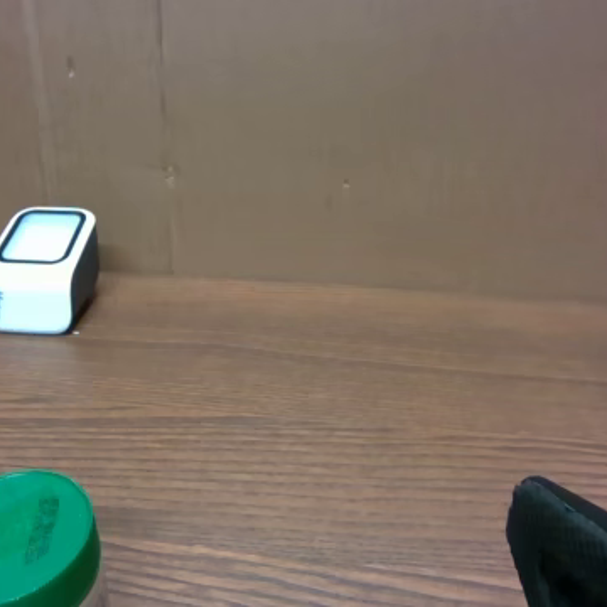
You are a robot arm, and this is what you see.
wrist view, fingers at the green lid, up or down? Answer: down
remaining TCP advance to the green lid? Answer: 2.7 inches
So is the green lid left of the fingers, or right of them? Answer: left
